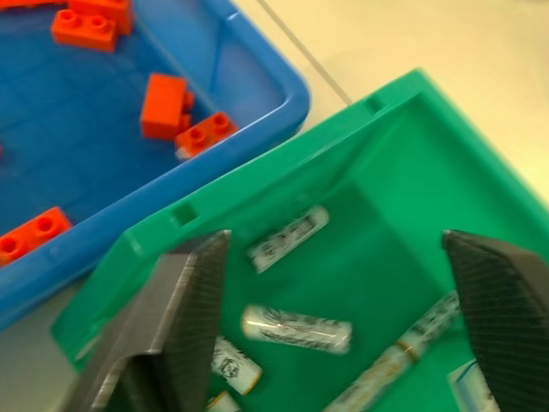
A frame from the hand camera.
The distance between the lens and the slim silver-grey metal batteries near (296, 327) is 0.195 metres.
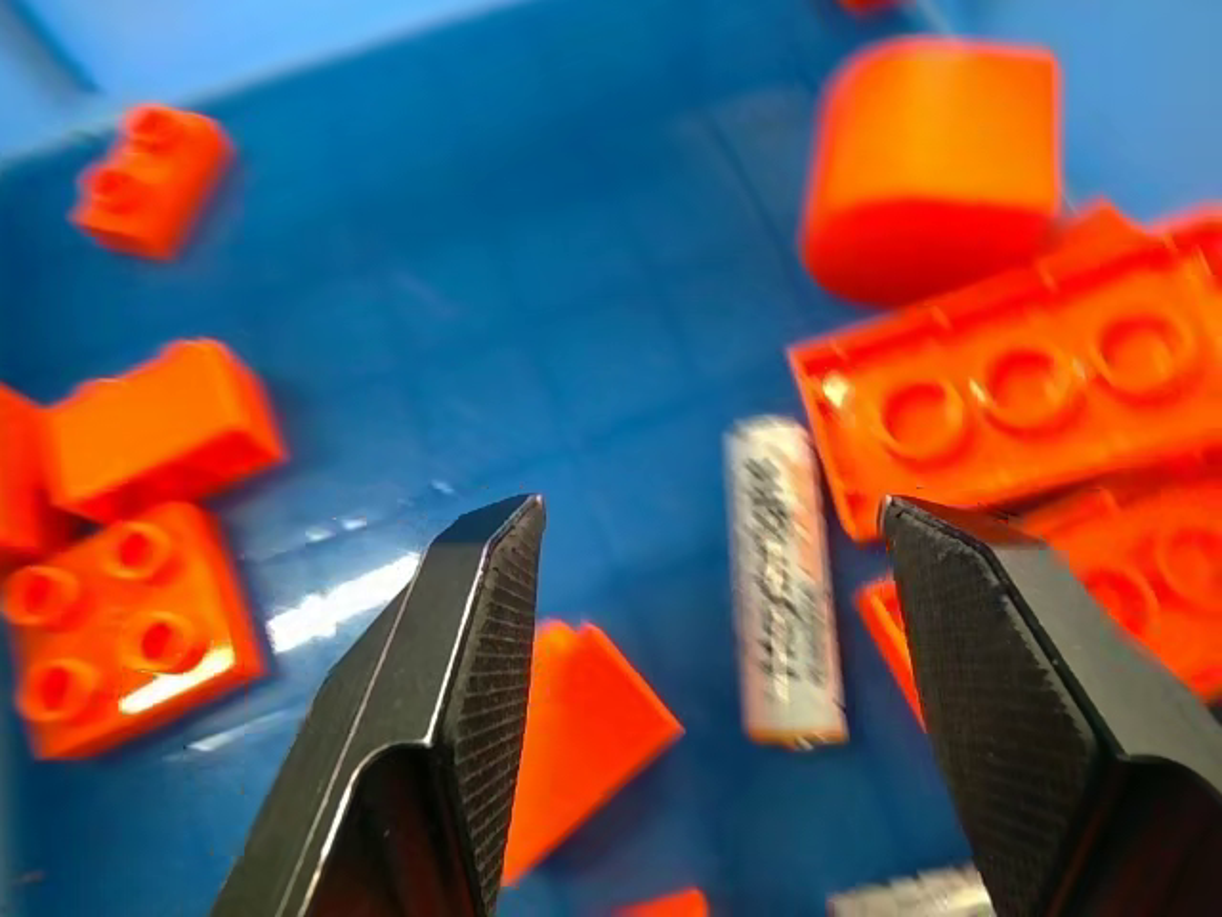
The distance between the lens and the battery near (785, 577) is 0.117 metres.
